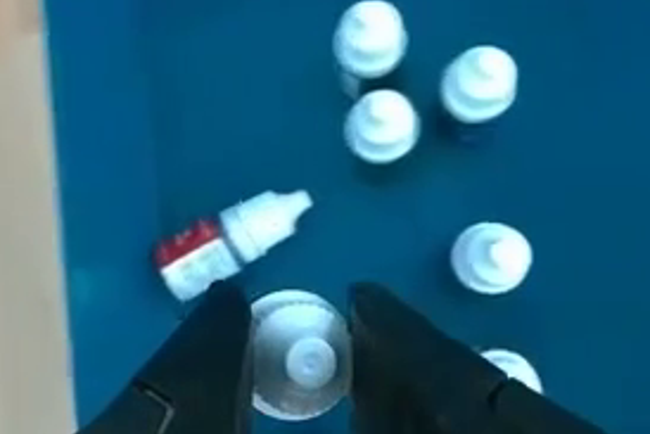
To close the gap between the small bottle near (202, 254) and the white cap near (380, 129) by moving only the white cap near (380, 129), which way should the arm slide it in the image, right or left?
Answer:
Left.
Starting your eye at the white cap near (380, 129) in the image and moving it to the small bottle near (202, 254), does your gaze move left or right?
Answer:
Left.
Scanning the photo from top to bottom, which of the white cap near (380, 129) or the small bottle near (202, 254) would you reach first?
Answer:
The white cap.
